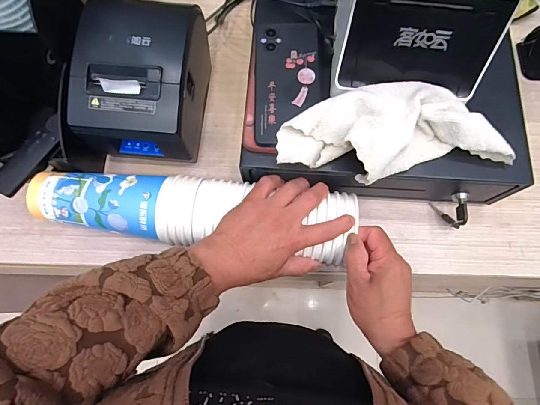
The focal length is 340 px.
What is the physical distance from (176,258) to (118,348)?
0.09m

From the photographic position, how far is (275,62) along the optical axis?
1.292 ft

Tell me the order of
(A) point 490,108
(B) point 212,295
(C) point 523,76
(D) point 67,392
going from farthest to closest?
(C) point 523,76 > (A) point 490,108 > (B) point 212,295 > (D) point 67,392

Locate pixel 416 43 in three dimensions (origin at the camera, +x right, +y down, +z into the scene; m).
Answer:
(0.146, -0.157, 0.334)

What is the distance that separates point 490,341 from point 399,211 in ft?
3.81

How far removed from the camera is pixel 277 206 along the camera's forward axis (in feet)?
1.17

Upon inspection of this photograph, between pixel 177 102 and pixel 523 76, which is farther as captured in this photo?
pixel 523 76

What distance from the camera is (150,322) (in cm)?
28.6

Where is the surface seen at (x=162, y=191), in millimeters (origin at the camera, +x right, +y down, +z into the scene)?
(-121, -13, 389)

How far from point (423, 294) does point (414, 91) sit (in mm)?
1129

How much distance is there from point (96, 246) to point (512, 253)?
56.1cm

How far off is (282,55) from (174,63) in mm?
123

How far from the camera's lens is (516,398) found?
1250 mm

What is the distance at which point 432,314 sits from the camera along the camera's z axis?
125.4cm

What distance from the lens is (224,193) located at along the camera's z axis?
39.1 cm

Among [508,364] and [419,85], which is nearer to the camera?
[419,85]

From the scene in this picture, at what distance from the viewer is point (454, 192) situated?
434mm

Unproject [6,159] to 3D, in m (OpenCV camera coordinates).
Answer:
(-0.310, -0.051, 0.411)

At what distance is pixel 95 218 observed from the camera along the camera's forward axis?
39.7 cm

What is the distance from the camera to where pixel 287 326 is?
1.390ft

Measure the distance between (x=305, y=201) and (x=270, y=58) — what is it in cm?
17.5

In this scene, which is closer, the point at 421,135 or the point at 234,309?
the point at 421,135

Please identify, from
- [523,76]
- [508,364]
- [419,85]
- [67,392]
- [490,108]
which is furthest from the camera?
[508,364]
